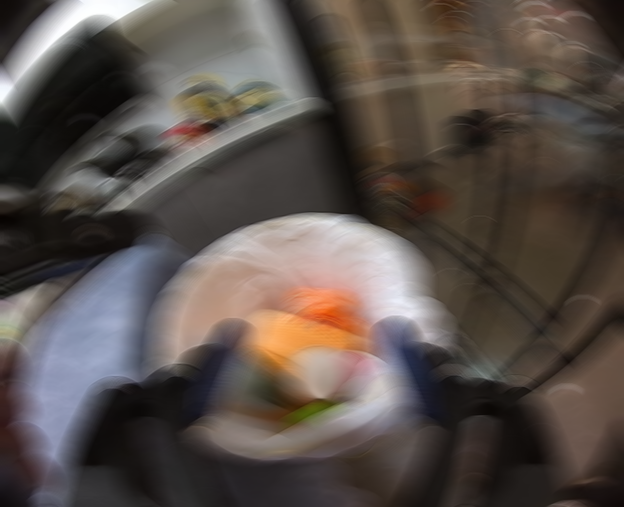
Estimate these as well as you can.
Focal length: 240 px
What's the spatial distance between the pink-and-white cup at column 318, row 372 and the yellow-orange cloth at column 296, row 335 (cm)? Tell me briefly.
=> Around 11.2 cm.
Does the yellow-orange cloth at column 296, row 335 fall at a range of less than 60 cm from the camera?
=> Yes
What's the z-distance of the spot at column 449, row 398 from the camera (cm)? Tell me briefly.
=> It's 5.8 cm away.
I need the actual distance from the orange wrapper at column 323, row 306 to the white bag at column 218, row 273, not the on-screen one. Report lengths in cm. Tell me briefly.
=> Close to 14.5 cm.
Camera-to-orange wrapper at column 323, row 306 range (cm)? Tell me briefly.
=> About 32.7 cm.
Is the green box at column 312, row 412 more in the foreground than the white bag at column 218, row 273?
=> Yes
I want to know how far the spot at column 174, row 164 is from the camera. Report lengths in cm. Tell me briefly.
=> I'd estimate 58.8 cm.
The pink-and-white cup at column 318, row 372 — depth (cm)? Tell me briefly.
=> Estimated at 19.5 cm.
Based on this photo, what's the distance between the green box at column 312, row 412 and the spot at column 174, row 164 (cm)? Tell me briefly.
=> It comes to 71.3 cm.
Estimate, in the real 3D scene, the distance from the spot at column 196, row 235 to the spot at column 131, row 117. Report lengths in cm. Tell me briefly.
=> My estimate is 82.3 cm.
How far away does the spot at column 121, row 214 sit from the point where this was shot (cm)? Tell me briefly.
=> 8.4 cm.
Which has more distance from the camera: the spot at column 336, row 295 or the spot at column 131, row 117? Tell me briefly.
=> I think the spot at column 131, row 117.
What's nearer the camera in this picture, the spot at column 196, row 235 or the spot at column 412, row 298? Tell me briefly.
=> the spot at column 412, row 298
